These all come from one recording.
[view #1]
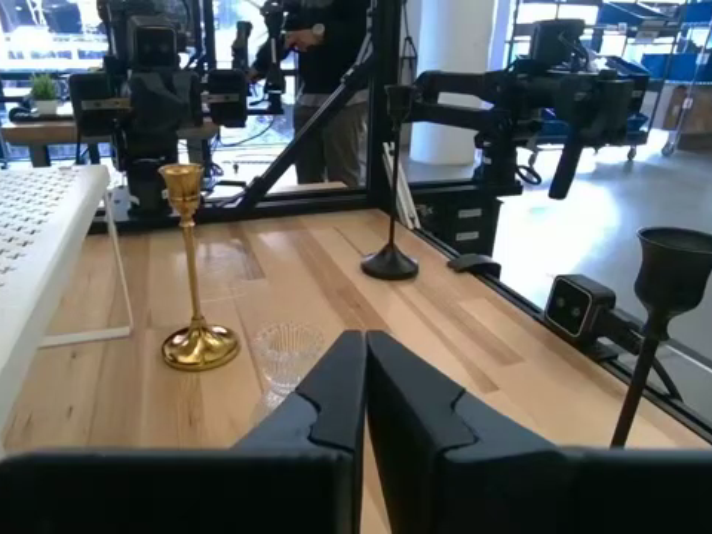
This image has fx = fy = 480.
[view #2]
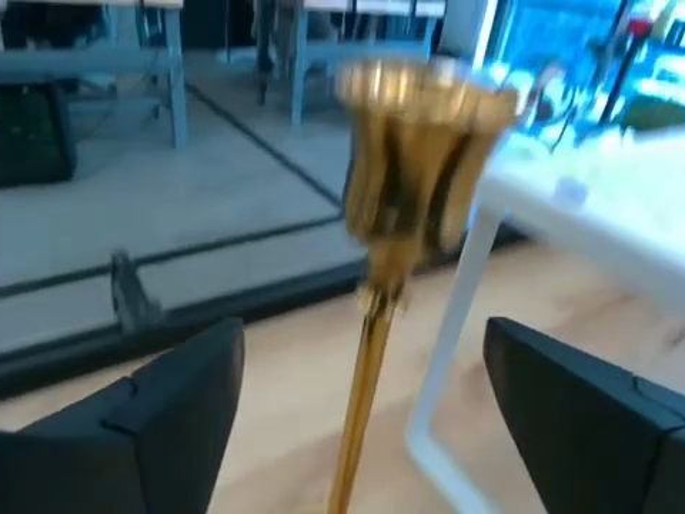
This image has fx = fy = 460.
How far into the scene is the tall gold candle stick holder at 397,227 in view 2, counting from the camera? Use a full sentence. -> The depth at the tall gold candle stick holder at 397,227 in view 2 is 0.088m.
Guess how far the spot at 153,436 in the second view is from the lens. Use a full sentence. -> The estimated depth of the spot at 153,436 in the second view from the camera is 0.062m.
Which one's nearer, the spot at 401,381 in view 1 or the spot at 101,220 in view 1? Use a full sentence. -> For the spot at 401,381 in view 1 versus the spot at 101,220 in view 1, closer to the camera is the spot at 401,381 in view 1.
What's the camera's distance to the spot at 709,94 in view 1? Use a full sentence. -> The estimated depth of the spot at 709,94 in view 1 from the camera is 4.265m.
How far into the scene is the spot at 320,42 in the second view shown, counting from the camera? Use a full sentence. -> The estimated depth of the spot at 320,42 in the second view shown from the camera is 3.462m.
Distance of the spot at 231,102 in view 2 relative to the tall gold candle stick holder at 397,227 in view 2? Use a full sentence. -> The vector from the tall gold candle stick holder at 397,227 in view 2 to the spot at 231,102 in view 2 has a length of 4.197m.
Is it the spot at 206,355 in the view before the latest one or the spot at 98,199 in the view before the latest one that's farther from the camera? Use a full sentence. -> Measured from the camera, the farther of the spot at 206,355 in the view before the latest one and the spot at 98,199 in the view before the latest one is the spot at 206,355 in the view before the latest one.
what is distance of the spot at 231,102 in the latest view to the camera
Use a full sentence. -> As far as I can tell, the spot at 231,102 in the latest view is 3.951m from the camera.
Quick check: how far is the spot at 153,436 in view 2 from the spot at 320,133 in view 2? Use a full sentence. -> Taking depth into account, the spot at 153,436 in view 2 and the spot at 320,133 in view 2 are 3.602m apart.
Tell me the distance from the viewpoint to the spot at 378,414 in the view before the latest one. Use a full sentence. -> The z-distance from the camera to the spot at 378,414 in the view before the latest one is 0.089m.
